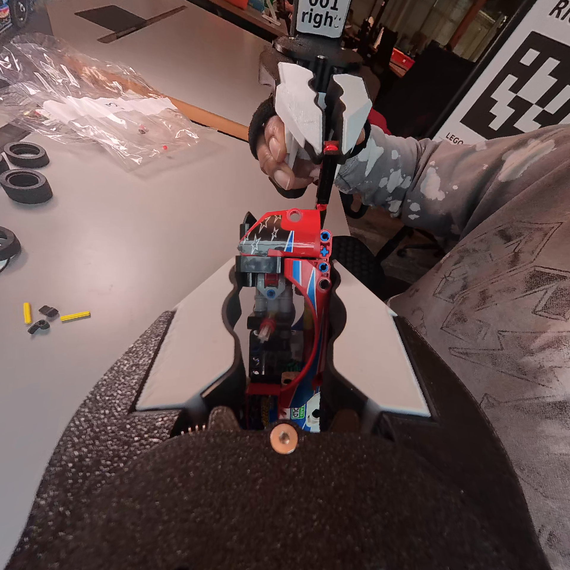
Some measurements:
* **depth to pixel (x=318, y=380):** 12 centimeters.
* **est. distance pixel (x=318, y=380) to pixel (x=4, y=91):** 64 centimeters.
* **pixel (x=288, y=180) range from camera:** 19 centimeters.
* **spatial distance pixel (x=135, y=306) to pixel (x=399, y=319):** 29 centimeters.
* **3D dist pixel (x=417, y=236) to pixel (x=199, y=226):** 223 centimeters.
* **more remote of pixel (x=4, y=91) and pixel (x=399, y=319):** Pixel (x=4, y=91).
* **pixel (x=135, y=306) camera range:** 28 centimeters.
